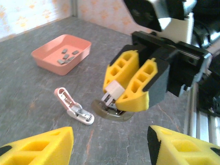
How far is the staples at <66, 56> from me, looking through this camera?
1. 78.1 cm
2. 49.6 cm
2
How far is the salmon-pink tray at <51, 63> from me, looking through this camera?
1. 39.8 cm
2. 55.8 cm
1
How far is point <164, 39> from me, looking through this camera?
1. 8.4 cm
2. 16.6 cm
2
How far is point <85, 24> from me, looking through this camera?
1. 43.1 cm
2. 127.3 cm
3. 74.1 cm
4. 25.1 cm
3
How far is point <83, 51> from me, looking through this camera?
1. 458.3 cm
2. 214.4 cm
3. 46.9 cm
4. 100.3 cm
3
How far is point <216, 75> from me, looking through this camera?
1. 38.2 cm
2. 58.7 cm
1
